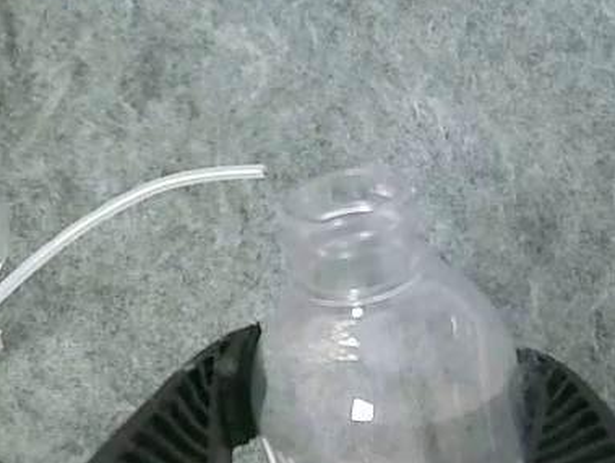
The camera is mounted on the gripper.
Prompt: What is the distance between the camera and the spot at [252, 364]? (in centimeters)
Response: 13.0 cm

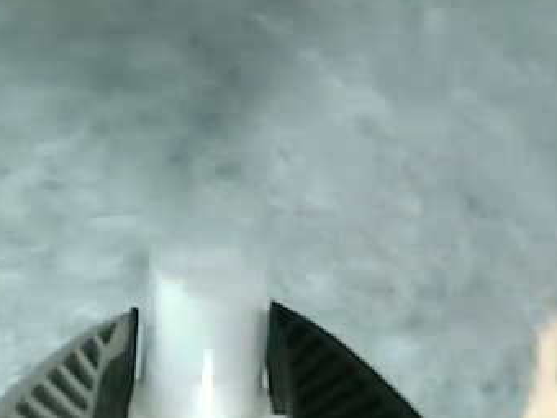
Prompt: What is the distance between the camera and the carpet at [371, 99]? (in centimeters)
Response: 16.3 cm

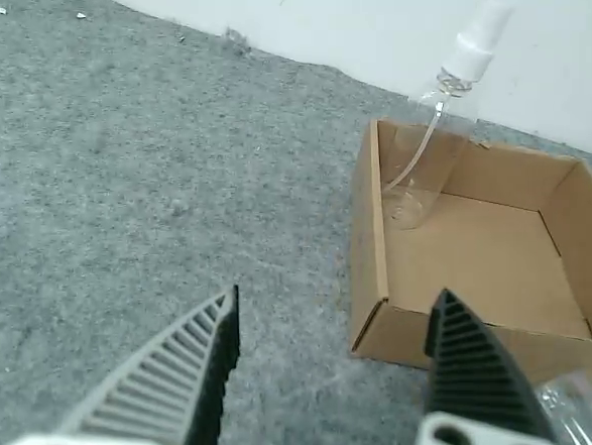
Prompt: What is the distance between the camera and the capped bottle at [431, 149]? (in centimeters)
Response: 27.7 cm

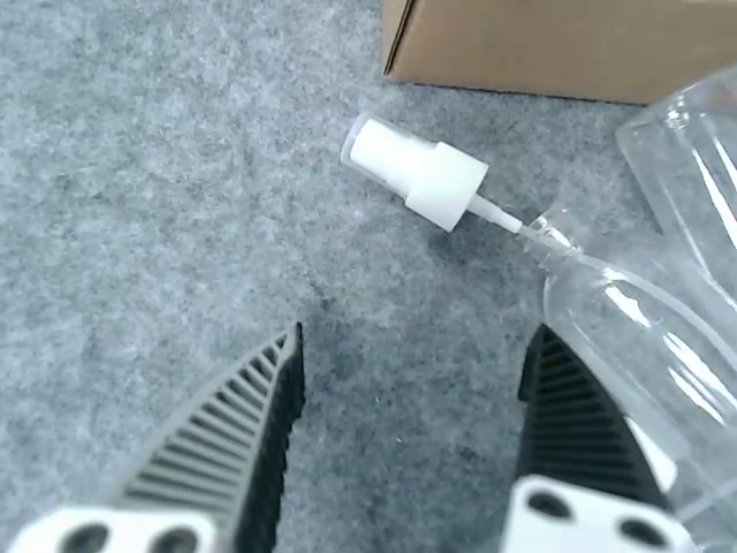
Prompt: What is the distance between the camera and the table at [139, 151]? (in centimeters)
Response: 14.9 cm

